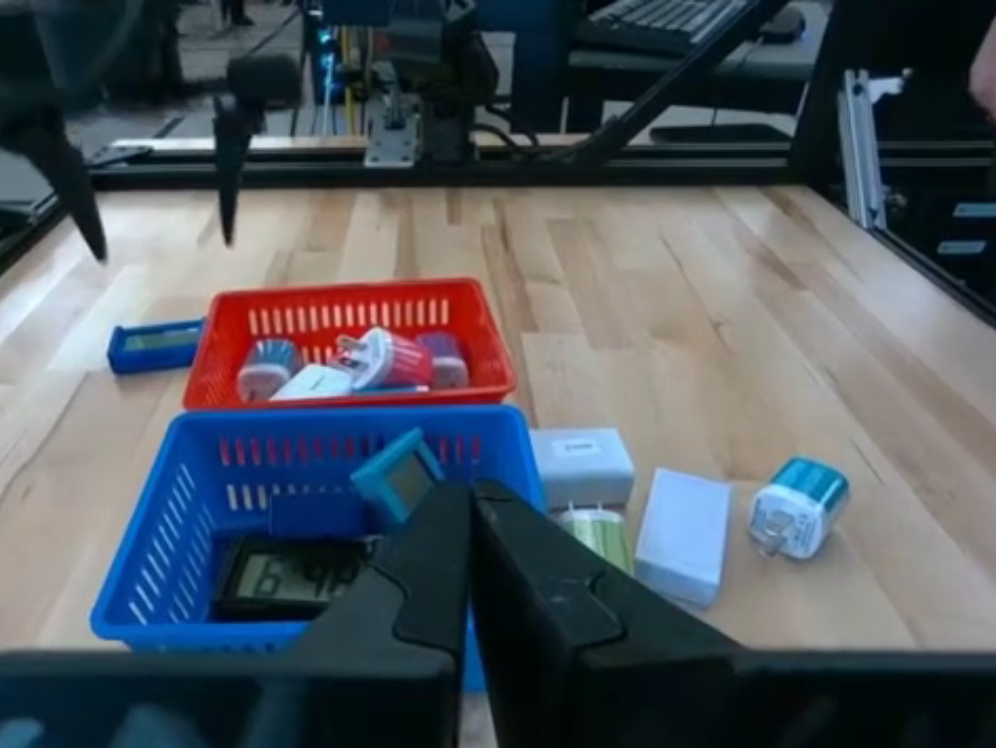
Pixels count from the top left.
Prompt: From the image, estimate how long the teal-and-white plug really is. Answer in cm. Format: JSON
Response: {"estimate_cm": 4.6}

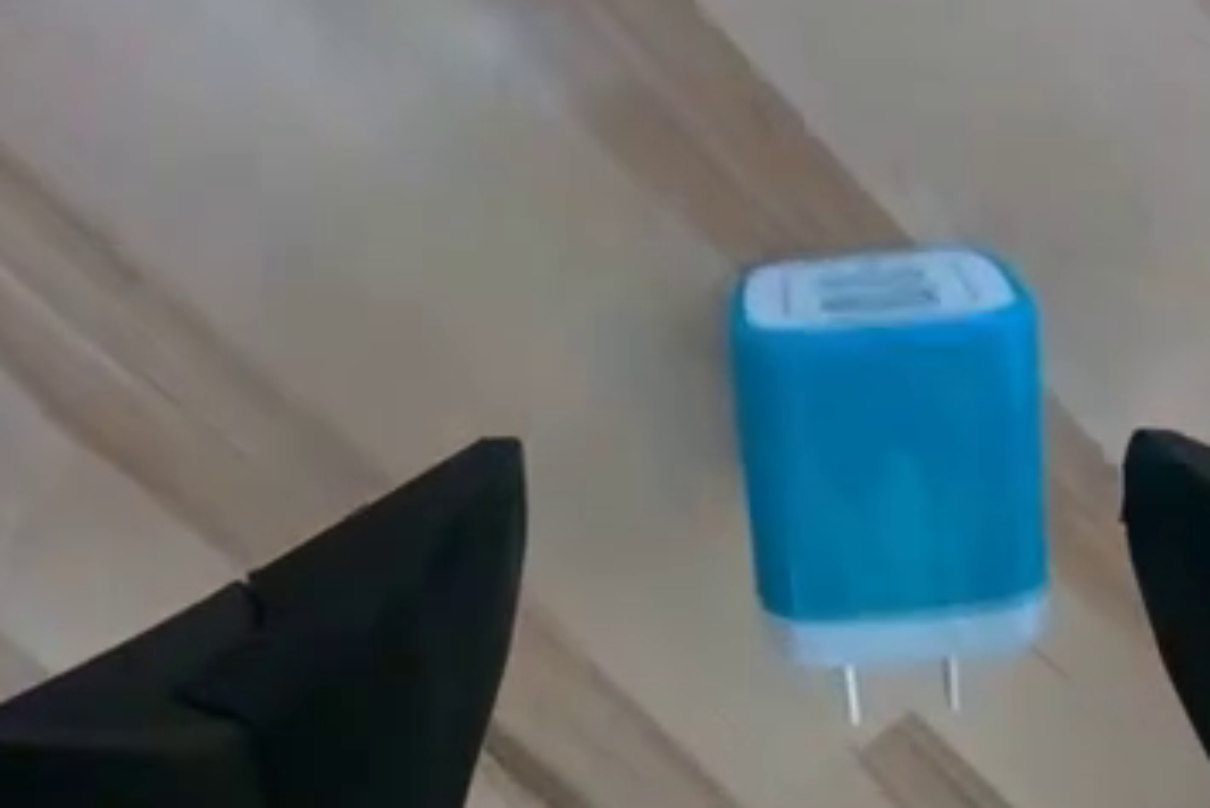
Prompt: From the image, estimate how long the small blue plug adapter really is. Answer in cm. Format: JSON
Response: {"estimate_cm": 4.8}

